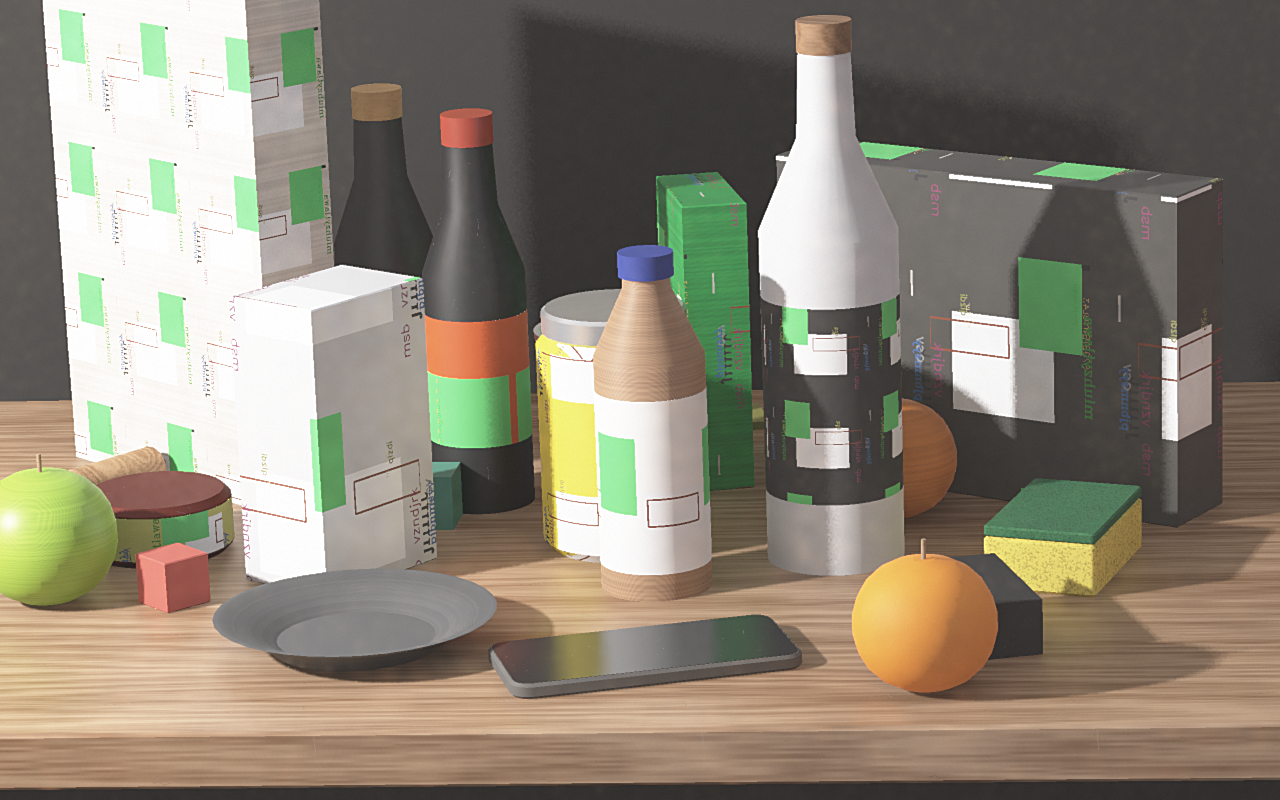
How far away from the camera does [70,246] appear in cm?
248.5

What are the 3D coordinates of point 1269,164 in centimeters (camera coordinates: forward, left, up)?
(270.8, -41.7, 15.6)

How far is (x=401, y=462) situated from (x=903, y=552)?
28.2 cm

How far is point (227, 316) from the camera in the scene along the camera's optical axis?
2382mm

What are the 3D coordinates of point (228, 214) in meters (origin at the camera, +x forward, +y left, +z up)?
(2.361, 0.238, 0.107)

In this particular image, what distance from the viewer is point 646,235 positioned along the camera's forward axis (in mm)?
2751

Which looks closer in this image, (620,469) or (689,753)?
(689,753)

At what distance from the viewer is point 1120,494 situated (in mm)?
2243

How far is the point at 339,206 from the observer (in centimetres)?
276.1

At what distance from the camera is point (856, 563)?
7.342 feet

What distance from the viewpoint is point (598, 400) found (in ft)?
7.201

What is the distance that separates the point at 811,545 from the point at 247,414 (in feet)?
1.039

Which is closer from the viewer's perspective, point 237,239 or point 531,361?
point 237,239

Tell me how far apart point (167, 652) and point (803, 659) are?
0.336m

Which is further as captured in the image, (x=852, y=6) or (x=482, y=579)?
(x=852, y=6)

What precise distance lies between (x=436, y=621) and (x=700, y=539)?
152 millimetres

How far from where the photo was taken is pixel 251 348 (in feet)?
7.295

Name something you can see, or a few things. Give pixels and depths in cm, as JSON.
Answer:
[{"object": "phone", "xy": [643, 656], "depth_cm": 209.0}, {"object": "bottle", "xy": [478, 328], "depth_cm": 234.8}]
